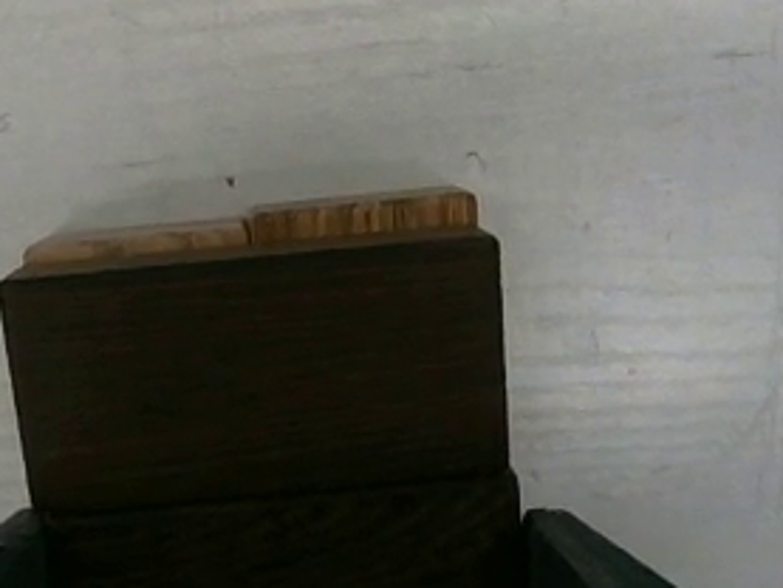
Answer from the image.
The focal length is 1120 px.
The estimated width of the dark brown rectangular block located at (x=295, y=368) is 1.2 inches.
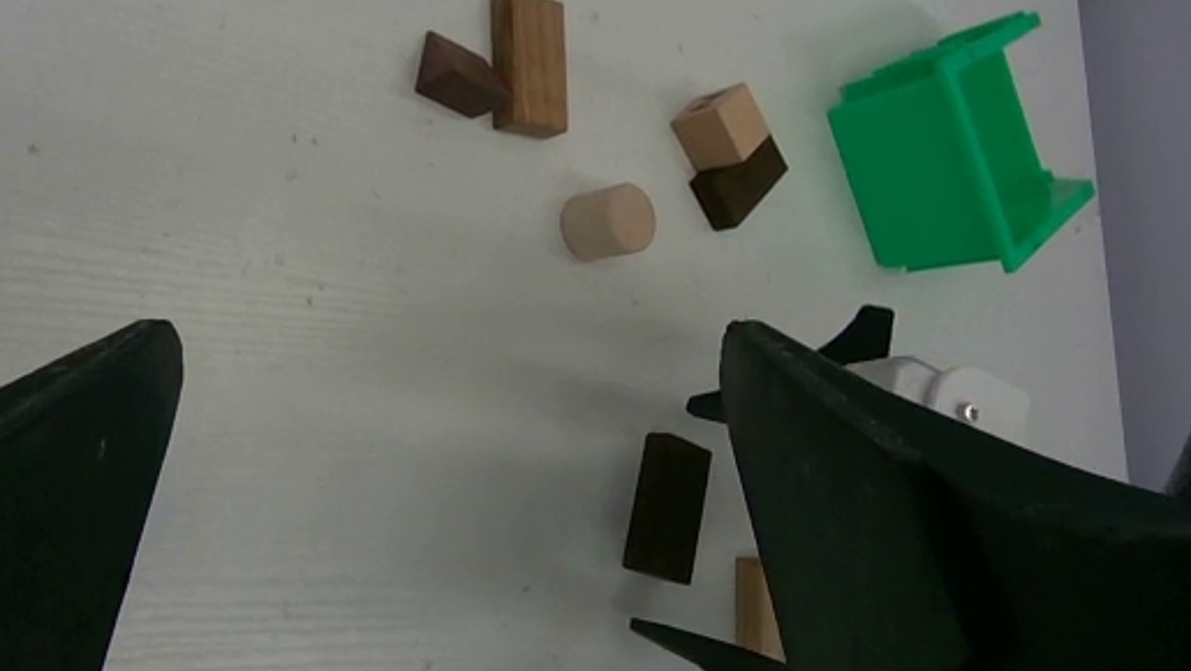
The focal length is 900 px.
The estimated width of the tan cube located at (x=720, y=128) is 1.6 inches.
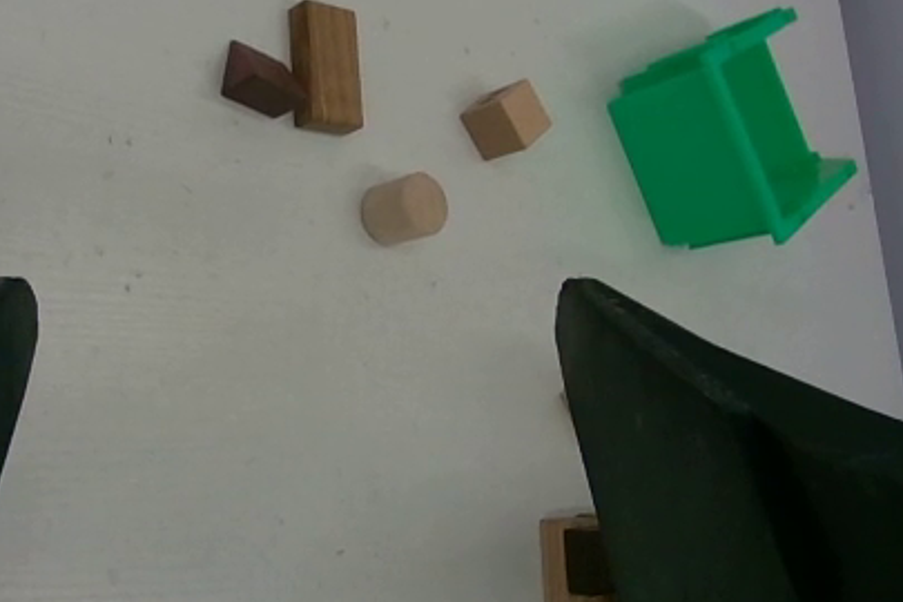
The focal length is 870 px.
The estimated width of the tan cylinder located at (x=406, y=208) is 1.1 inches.
